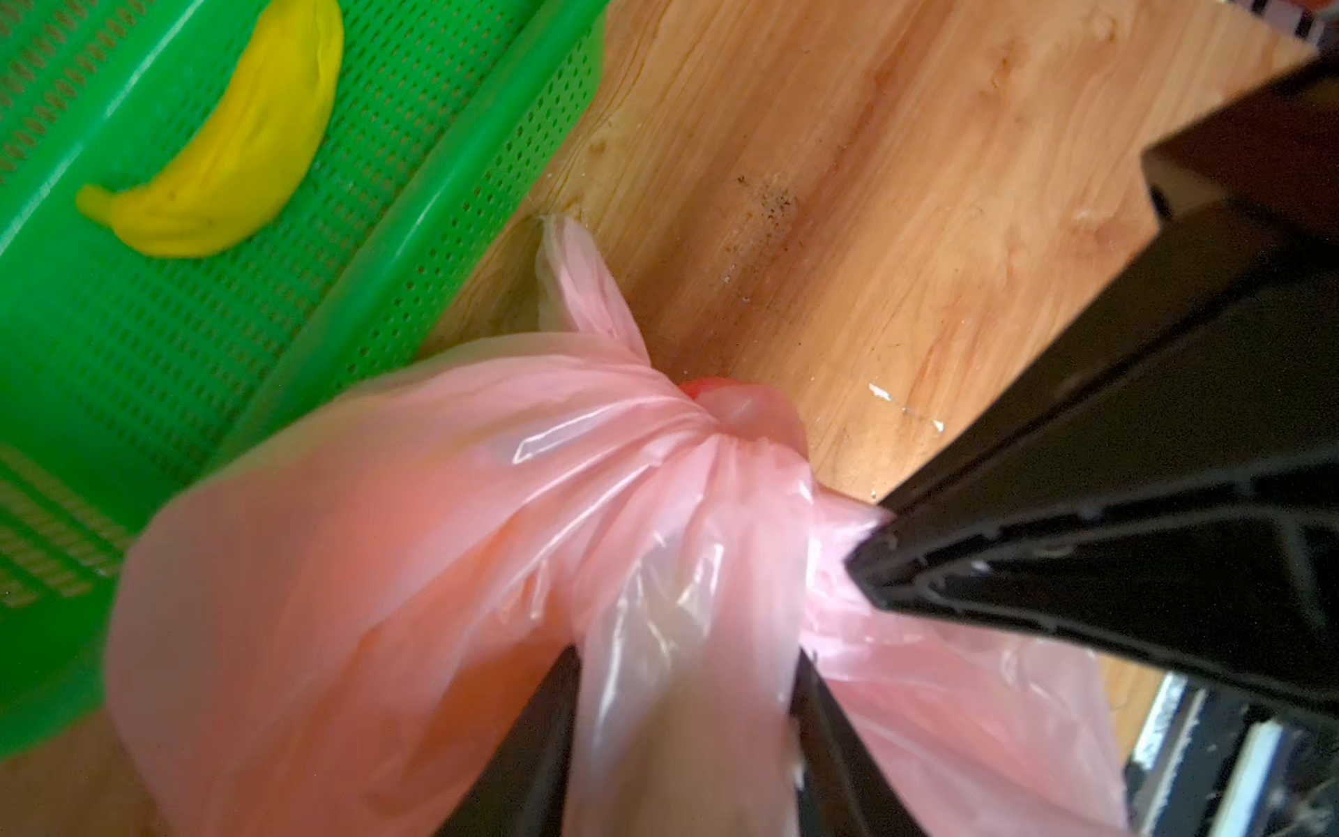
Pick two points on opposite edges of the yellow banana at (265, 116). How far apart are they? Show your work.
True size ≈ 13.6 cm
Edge pixels: (133, 248), (344, 38)
Size in the image = √((344 - 133)² + (248 - 38)²) = 298 px
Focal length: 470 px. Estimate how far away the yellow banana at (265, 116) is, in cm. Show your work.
Depth = focal length × true size / size in the image = 470 × 13.6 / 298 = 21.4 cm
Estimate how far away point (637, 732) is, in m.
0.079
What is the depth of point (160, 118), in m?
0.246
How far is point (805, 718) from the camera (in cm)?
7.7
